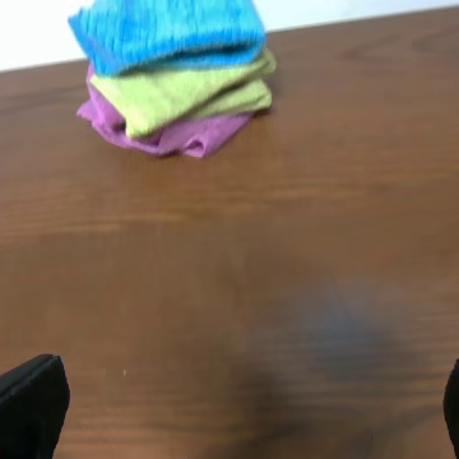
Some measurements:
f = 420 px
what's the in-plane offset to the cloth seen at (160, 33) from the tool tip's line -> Left: 7.9 cm, up: 6.8 cm
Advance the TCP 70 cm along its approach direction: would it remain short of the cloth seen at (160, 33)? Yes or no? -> No
